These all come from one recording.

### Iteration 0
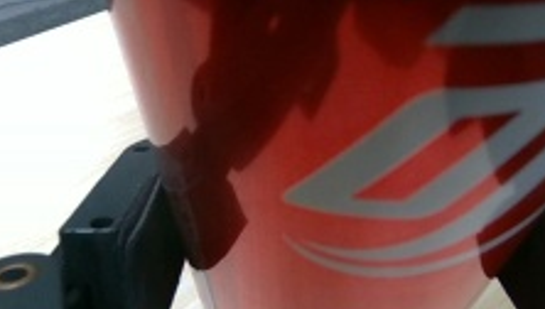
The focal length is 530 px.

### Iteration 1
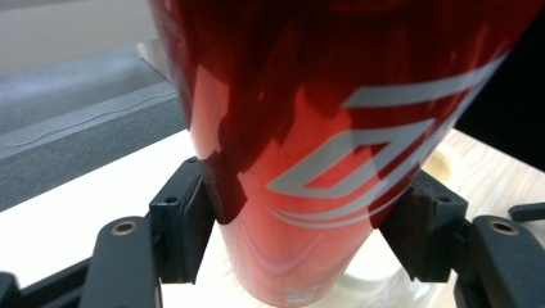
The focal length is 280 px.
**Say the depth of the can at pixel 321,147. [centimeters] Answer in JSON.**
{"answer_cm": 5}

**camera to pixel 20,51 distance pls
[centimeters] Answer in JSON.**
{"answer_cm": 109}

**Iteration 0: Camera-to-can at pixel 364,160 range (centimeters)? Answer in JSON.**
{"answer_cm": 5}

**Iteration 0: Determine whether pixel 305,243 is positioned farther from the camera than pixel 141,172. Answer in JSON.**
{"answer": false}

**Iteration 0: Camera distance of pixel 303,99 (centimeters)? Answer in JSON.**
{"answer_cm": 5}

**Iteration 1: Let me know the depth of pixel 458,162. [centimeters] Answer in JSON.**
{"answer_cm": 23}

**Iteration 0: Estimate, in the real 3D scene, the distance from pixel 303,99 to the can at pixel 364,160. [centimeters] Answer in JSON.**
{"answer_cm": 1}

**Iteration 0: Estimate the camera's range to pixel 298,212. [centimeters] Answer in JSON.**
{"answer_cm": 6}

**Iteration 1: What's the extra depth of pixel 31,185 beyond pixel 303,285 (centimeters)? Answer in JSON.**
{"answer_cm": 104}

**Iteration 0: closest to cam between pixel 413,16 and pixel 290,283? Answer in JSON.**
{"answer": "pixel 413,16"}

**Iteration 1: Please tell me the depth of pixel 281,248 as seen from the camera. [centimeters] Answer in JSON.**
{"answer_cm": 8}

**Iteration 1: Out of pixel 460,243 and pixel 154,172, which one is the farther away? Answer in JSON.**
{"answer": "pixel 154,172"}

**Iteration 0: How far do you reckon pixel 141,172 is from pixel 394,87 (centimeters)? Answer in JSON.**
{"answer_cm": 5}

